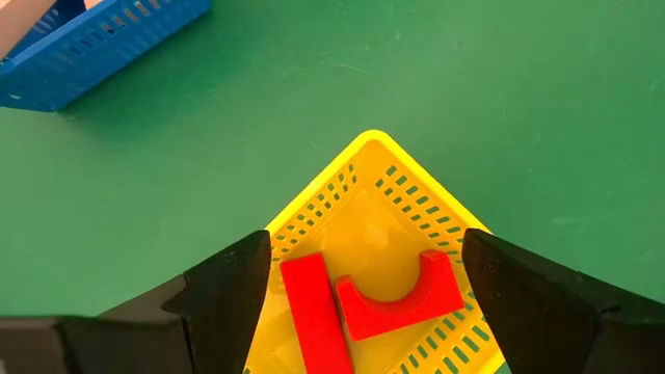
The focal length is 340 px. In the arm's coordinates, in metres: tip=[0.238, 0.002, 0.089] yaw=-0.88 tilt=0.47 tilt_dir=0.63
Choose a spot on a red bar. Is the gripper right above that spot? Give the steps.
Red bar: at (326, 357)
Spot straight below the gripper: (348, 242)
Offset right in the picture ≈ -0.013 m
Offset up in the picture ≈ -0.063 m
Picture right, in the arm's axes = (cos(yaw), sin(yaw)) = (cos(-0.88), sin(-0.88)) = (0.637, -0.771)
Picture up, in the arm's axes = (-sin(yaw), cos(yaw)) = (0.771, 0.637)
Move = offset right * picture right + offset up * picture up = -0.013 * (0.637, -0.771) + (-0.063) * (0.771, 0.637) = (-0.057, -0.030) m
Target = tip + move = (0.238, 0.002) + (-0.057, -0.030) = (0.181, -0.028) m
Length of the move = sqrt((-0.057)^2 + (-0.030)^2) = 0.064 m
Lined up (within 0.02 m)? 0.064 >= 0.02, so no
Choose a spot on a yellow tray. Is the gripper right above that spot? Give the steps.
Yellow tray: at (372, 213)
Spot straight below the gripper: (348, 242)
Offset right in the picture ≈ 0.014 m
Offset up in the picture ≈ 0.017 m
Picture right, in the arm's axes = (cos(yaw), sin(yaw)) = (cos(-0.88), sin(-0.88)) = (0.637, -0.771)
Picture up, in the arm's axes = (-sin(yaw), cos(yaw)) = (0.771, 0.637)
Move = offset right * picture right + offset up * picture up = 0.014 * (0.637, -0.771) + 0.017 * (0.771, 0.637) = (0.022, 0.000) m
Target = tip + move = (0.238, 0.002) + (0.022, 0.000) = (0.260, 0.002) m
Length of the move = sqrt(0.022^2 + 0.000^2) = 0.022 m
Lined up (within 0.02 m)? 0.022 >= 0.02, so no
